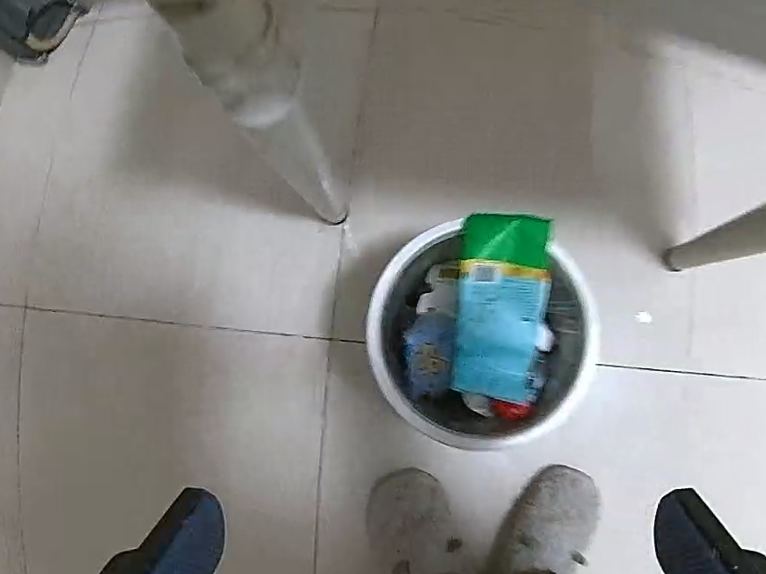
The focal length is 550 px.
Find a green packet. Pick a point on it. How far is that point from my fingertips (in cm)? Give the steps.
Where the fingertips would meet: at (436, 479), depth ≈ 13.1 cm
Green packet: at (502, 247), depth ≈ 56.5 cm
Ahead = object depth − fingertip depth = 56.5 − 13.1 = 43.4 cm
Right of the fingertips ≈ 6.9 cm
Down from the fingertips ≈ -12.8 cm
Total distance = √(ahead² + right² + down²) = √(43.4² + 6.9² + (-12.8)²) = 45.8 cm
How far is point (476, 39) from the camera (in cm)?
88.0
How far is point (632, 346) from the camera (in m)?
0.874
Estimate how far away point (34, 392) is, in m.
0.796
